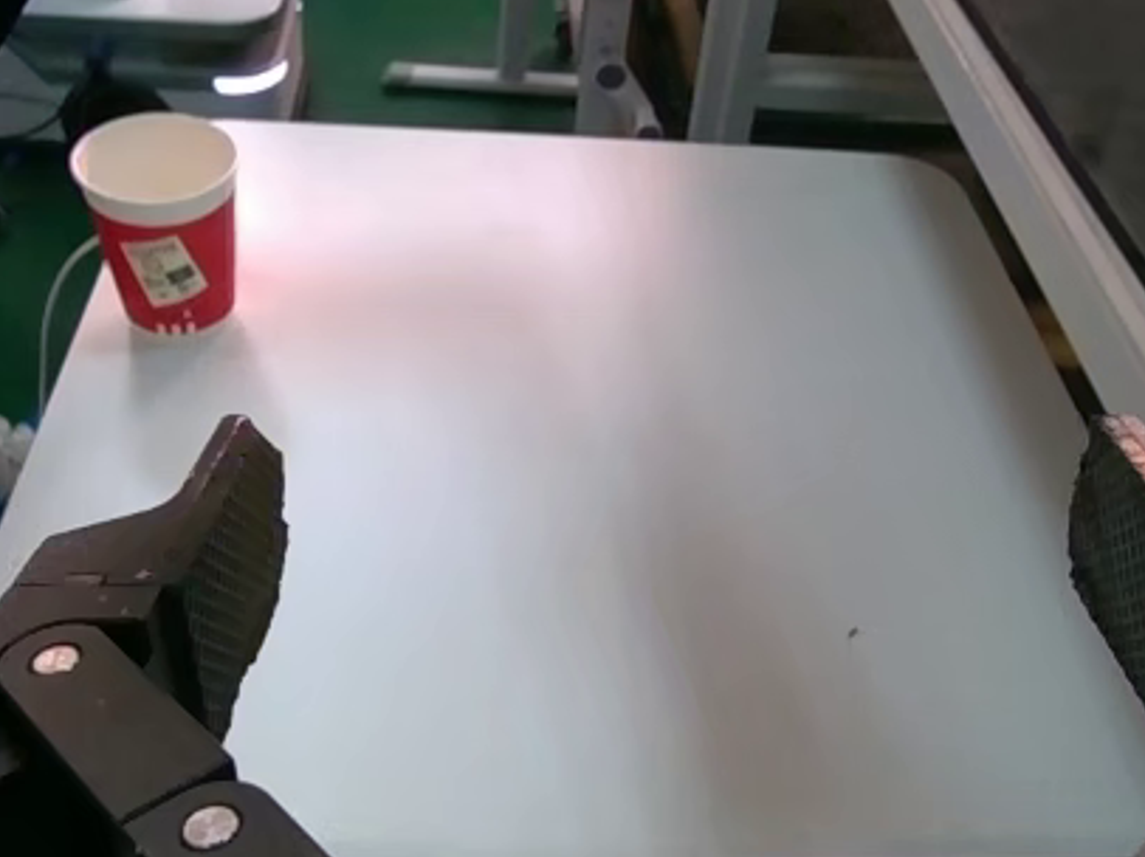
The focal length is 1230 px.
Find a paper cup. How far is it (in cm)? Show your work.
Pixel: (156, 156)
Opposite edges: (153, 114), (153, 331)
Span in the image = 331 - 114 = 217 px
Actual span ~ 11.9 cm
Distance from the camera = focal length * actual span / span in the image = 1230 * 11.9 / 217 = 67.5 cm
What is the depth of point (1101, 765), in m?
0.517
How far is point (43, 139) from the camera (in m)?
2.217
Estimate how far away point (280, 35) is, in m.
2.193
